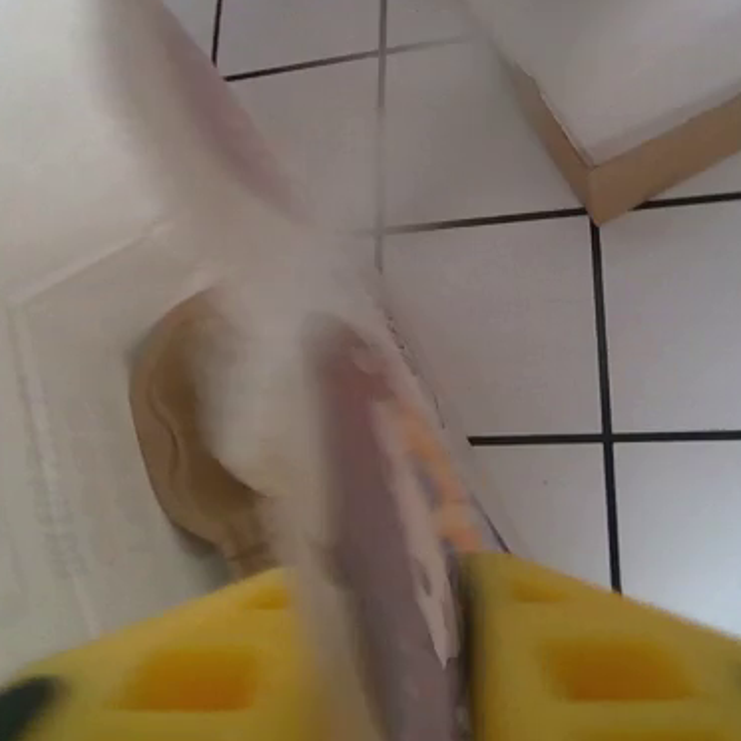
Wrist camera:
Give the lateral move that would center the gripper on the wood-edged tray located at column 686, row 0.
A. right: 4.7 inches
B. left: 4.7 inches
A
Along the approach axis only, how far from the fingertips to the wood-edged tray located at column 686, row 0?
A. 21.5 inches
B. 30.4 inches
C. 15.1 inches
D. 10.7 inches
D
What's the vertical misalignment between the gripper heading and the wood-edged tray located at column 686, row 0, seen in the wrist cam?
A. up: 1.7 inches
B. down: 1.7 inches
A
